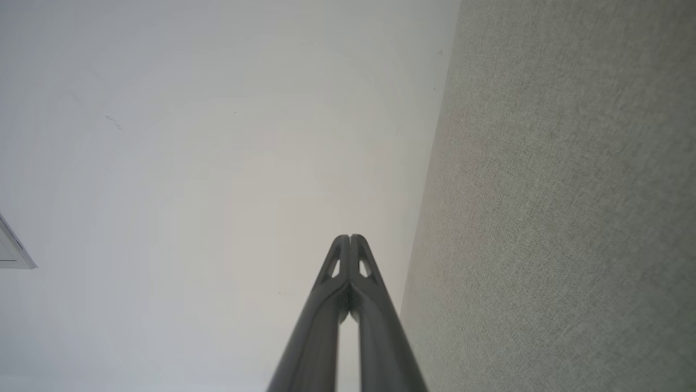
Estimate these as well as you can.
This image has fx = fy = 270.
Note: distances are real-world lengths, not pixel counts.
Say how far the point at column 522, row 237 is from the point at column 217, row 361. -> 1.022 m
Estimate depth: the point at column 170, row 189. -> 0.623 m
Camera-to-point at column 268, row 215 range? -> 0.662 m
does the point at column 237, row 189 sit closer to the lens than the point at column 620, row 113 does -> no
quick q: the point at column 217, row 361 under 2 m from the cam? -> yes
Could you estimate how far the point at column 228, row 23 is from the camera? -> 0.489 m
